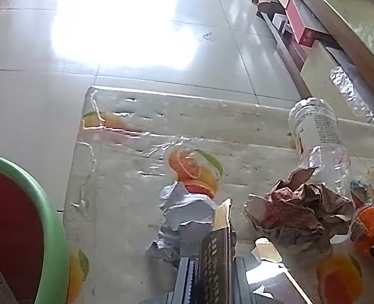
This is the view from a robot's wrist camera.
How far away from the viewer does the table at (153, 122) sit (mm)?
It's roughly 396 millimeters from the lens.
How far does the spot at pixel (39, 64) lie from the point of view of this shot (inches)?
Depth: 48.5 inches.
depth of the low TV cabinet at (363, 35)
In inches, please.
Estimated at 39.0 inches.
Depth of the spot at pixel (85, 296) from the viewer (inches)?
9.4 inches.
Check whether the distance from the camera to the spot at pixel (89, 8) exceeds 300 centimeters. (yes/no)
no
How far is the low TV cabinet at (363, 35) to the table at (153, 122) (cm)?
Around 90.2 centimeters.
